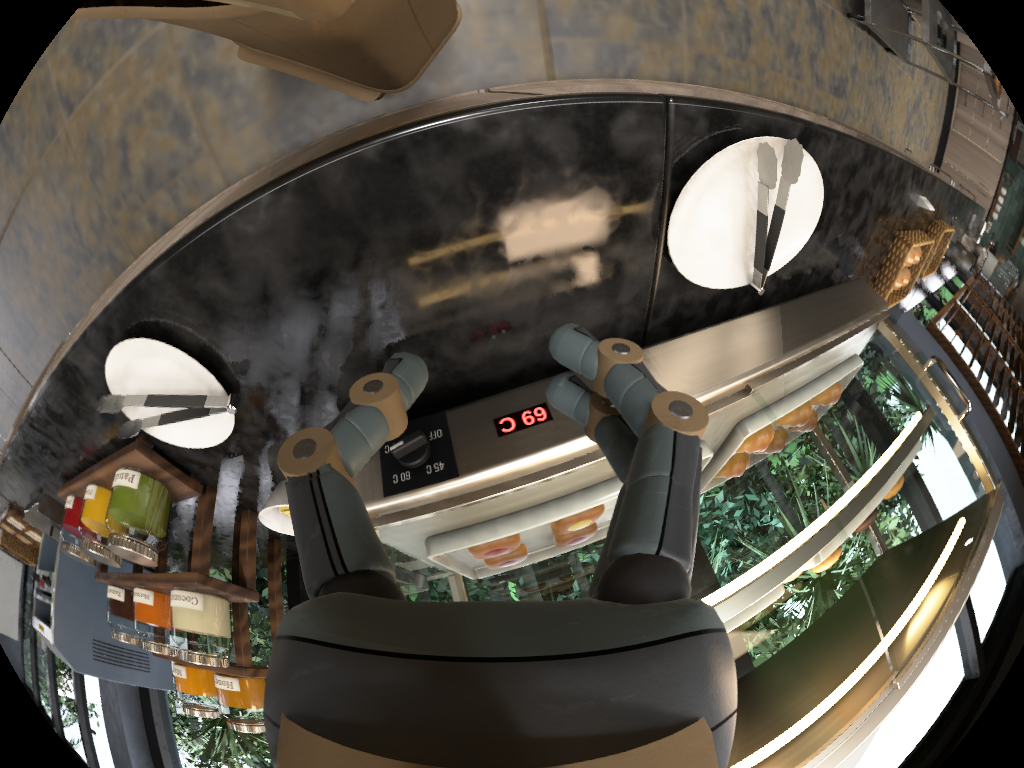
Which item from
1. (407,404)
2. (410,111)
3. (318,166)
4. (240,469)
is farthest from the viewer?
(410,111)

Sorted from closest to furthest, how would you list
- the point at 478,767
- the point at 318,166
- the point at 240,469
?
1. the point at 478,767
2. the point at 318,166
3. the point at 240,469

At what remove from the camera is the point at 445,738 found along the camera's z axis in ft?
0.07

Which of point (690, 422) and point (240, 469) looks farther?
point (240, 469)

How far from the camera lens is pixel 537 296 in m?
0.34

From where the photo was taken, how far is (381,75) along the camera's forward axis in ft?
1.33

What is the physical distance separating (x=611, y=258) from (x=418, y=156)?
0.692 ft

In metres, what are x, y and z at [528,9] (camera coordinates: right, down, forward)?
(0.048, -1.097, 0.582)

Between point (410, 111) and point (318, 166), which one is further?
point (410, 111)

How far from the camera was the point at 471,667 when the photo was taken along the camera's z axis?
2.8 centimetres

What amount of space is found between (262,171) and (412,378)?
98.2 centimetres

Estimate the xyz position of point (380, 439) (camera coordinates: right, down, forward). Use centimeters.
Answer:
(-3.7, 1.6, 9.1)

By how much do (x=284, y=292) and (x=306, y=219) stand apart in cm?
7.2

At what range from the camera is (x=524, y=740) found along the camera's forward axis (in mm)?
20

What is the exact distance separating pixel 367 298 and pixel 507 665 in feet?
1.01

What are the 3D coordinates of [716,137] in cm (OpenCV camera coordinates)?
(20.2, -24.3, 23.8)

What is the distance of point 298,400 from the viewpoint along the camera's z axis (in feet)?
1.14

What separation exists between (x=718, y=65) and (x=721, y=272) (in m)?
1.28

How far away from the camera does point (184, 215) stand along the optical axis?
0.69 metres

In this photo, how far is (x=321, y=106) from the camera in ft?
2.17

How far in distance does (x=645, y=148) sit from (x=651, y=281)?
0.16 metres

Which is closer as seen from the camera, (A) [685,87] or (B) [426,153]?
(B) [426,153]

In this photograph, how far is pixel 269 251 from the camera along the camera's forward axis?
8.66 inches
